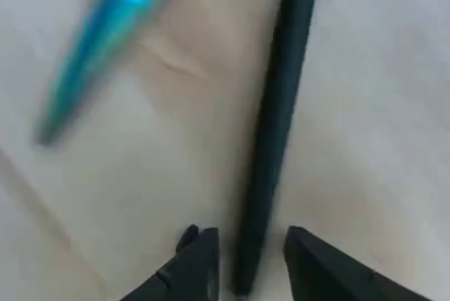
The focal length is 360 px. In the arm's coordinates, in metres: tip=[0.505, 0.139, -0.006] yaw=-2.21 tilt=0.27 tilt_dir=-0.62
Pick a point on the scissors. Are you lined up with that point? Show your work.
Scissors: pixel (122, 8)
Going straight down, the gripper lands at: (260, 248)
Gap right in the picture: about -0.038 m
Gap up in the picture: about 0.068 m
Picture right, in the arm's axes = (cos(yaw), sin(yaw)) = (cos(-2.21), sin(-2.21)) = (-0.597, -0.803)
Picture up, in the arm's axes = (-sin(yaw), cos(yaw)) = (0.803, -0.597)
Move = gap right * picture right + gap up * picture up = -0.038 * (-0.597, -0.803) + 0.068 * (0.803, -0.597) = (0.077, -0.010) m
New position = tip + move = (0.505, 0.139) + (0.077, -0.010) = (0.582, 0.129) m
Distance to move = sqrt(0.077^2 + (-0.010)^2) = 0.078 m
Lined up (within 0.02 m)? 0.078 >= 0.02, so no
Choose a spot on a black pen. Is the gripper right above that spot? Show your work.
Black pen: pixel (289, 41)
Going straight down, the gripper lands at: (260, 248)
Gap right in the picture: about 0.007 m
Gap up in the picture: about 0.060 m
Picture right, in the arm's axes = (cos(yaw), sin(yaw)) = (cos(-2.21), sin(-2.21)) = (-0.597, -0.803)
Picture up, in the arm's axes = (-sin(yaw), cos(yaw)) = (0.803, -0.597)
Move = gap right * picture right + gap up * picture up = 0.007 * (-0.597, -0.803) + 0.060 * (0.803, -0.597) = (0.044, -0.041) m
New position = tip + move = (0.505, 0.139) + (0.044, -0.041) = (0.549, 0.098) m
Distance to move = sqrt(0.044^2 + (-0.041)^2) = 0.060 m
Lined up (within 0.02 m)? 0.060 >= 0.02, so no
